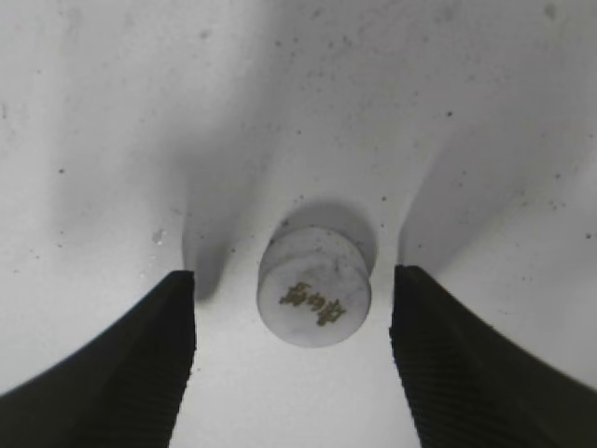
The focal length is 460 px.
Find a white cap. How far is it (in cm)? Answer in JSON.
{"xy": [313, 296], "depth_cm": 10.9}
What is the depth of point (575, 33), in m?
0.096
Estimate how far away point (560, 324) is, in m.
0.126
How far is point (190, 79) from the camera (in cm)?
10.1
